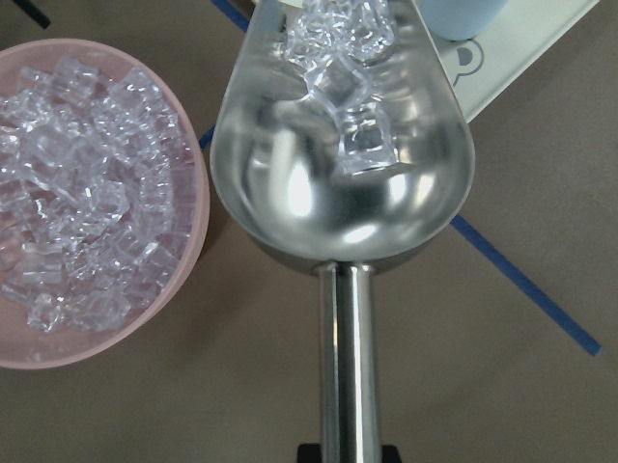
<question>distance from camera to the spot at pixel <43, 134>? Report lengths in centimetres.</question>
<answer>30.5 centimetres</answer>
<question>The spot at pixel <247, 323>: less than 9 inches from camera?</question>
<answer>no</answer>
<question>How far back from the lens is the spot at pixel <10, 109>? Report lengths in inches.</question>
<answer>12.0 inches</answer>
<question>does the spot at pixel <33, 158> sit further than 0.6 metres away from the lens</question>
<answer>no</answer>
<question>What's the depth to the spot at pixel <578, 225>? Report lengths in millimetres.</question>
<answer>330 millimetres</answer>
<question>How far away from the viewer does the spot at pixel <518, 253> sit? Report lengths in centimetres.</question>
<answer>33.1 centimetres</answer>
